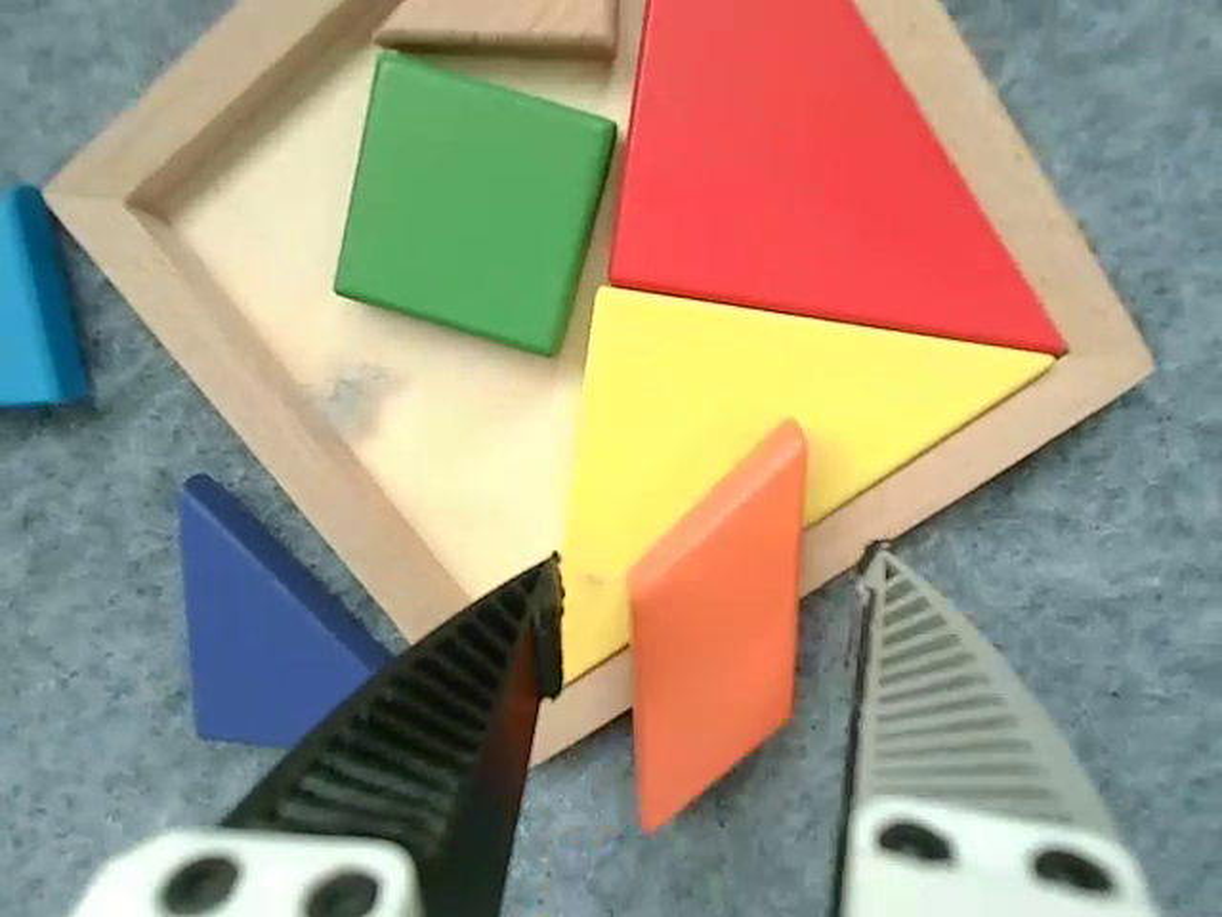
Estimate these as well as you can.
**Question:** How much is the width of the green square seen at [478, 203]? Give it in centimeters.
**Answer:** Approximately 3.5 centimeters

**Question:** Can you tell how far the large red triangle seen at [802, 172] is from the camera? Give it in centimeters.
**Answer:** Approximately 12.2 centimeters

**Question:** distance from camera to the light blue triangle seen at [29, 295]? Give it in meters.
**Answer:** Approximately 0.136 meters

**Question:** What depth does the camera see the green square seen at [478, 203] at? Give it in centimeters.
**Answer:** Approximately 12.6 centimeters

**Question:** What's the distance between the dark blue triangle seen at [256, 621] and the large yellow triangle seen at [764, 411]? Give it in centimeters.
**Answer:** Approximately 9.1 centimeters

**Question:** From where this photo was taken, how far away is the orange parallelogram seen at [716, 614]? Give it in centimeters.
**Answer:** Approximately 13.0 centimeters

